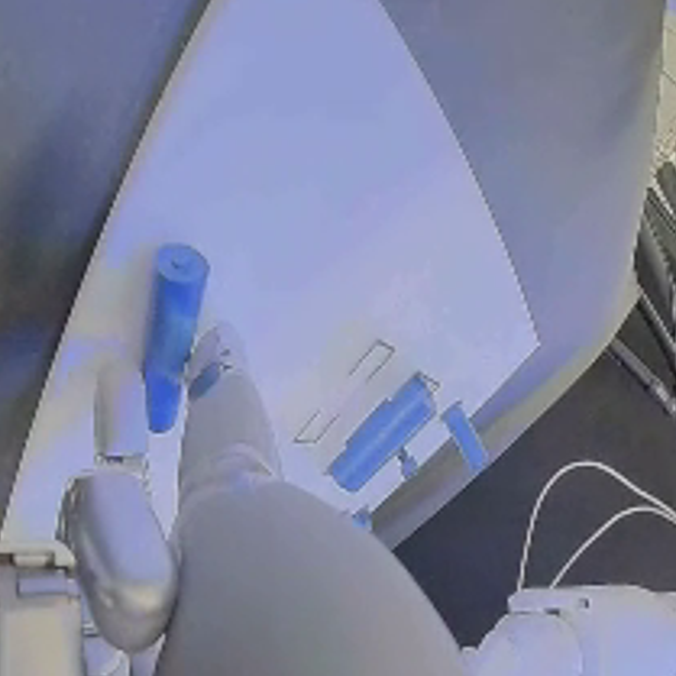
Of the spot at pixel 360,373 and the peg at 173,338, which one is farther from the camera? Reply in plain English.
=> That would be the spot at pixel 360,373.
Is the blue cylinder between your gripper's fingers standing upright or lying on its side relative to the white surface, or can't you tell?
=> I can't tell for certain from this angle, though it is positioned between my gripper's fingers.
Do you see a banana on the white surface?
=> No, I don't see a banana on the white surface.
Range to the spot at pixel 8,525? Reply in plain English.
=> Depth: 4.9 inches.
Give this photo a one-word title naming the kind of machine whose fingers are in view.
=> Robot
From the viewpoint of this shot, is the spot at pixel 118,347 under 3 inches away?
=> nope
